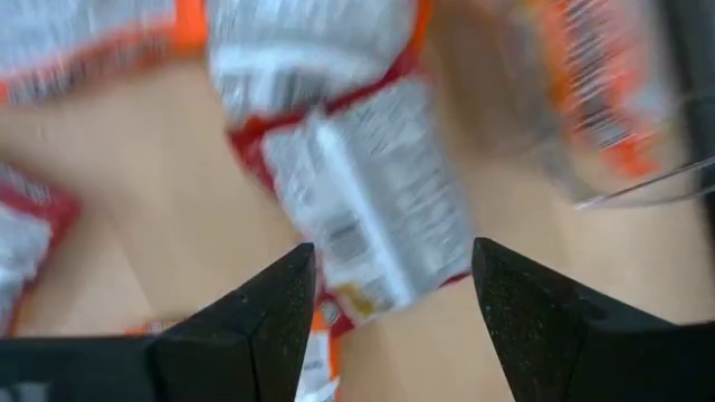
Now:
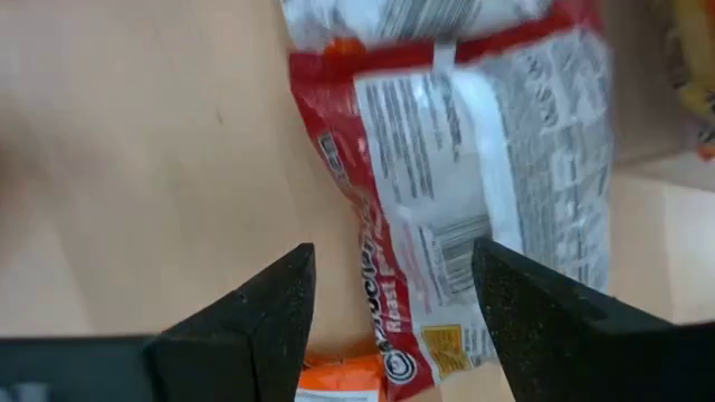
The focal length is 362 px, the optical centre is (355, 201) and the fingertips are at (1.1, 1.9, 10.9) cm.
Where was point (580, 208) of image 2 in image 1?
[415, 200]
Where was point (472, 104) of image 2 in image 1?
[329, 143]
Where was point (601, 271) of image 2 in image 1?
[455, 234]
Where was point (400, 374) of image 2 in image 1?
[329, 318]
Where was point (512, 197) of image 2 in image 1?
[366, 197]
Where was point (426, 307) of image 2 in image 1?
[333, 271]
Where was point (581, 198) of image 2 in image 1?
[417, 192]
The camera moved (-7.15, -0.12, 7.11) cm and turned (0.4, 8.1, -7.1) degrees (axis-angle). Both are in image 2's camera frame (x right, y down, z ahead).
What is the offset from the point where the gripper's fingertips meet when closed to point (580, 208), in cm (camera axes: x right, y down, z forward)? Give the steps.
Same point in image 1: (415, 200)
Lens distortion: small
With the camera's turn undone = (415, 200) rotated by (-0.4, -8.1, 7.1) degrees = (363, 207)
Shift in x = 363 - 580 = -217 px
Pixels from centre = 363 - 355 = 8 px
Depth = (focal length * move right - pixels from centre * move ahead) / shift = (362 * (-7.15) - 8 * 7.11) / (-217) = (-2588.3 - 56.88) / (-217) = -2645.18 / (-217) = 12.2 cm
Right of the camera = (x - centre x) * depth / focal length = (580 - 355) * 12.2 / 362 = 7.6 cm
Down from the camera = (y - centre y) * depth / focal length = (208 - 201) * 12.2 / 362 = 0.2 cm
Offset = (right, down, depth) - fingertips = (7.6, 0.2, 12.2) - (1.1, 1.9, 10.9) = (6.5, -1.7, 1.3) cm
Is that point where the fingertips would close? no
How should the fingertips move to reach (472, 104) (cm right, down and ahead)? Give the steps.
Same point in image 1: (329, 143)
Lens distortion: small
With the camera's turn undone = (329, 143) rotated by (-0.4, -8.1, 7.1) degrees = (284, 138)
Shift in x = 284 - 472 = -188 px
Pixels from centre = 284 - 355 = -71 px
Depth = (focal length * move right - pixels from centre * move ahead) / shift = (362 * (-7.15) - (-71) * 7.11) / (-188) = (-2588.3 - (-504.81)) / (-188) = -2083.49 / (-188) = 11.1 cm
Right of the camera = (x - centre x) * depth / focal length = (472 - 355) * 11.1 / 362 = 3.6 cm
Down from the camera = (y - centre y) * depth / focal length = (104 - 201) * 11.1 / 362 = -3.0 cm
Offset = (right, down, depth) - fingertips = (3.6, -3.0, 11.1) - (1.1, 1.9, 10.9) = (2.5, -4.9, 0.2) cm
Is that point where the fingertips would close? no
